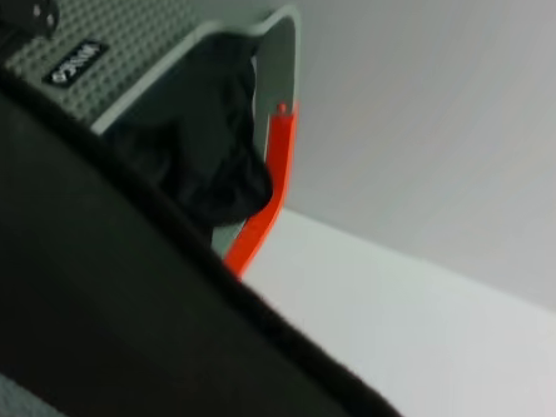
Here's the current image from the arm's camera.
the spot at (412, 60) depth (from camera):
0.73 meters
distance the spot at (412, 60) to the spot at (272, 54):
0.16 meters
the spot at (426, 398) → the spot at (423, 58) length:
0.31 meters
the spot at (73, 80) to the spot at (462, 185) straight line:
0.42 meters
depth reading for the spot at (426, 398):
0.68 meters
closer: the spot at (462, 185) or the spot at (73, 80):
The spot at (73, 80)
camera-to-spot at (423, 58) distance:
0.72 meters
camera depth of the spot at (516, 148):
0.73 meters
